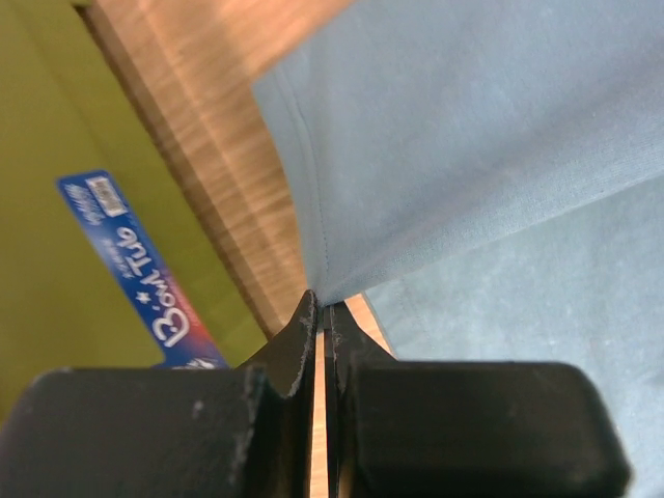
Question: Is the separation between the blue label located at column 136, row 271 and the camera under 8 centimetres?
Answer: No.

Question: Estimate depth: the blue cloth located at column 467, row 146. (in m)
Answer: ~0.18 metres.

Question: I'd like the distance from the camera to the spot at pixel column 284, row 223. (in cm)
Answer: ~25 centimetres.

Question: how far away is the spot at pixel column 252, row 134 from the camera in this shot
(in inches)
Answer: ~9 inches.

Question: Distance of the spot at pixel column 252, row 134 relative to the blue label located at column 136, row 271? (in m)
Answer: ~0.10 metres.

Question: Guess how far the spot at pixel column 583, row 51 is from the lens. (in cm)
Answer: ~16 centimetres.

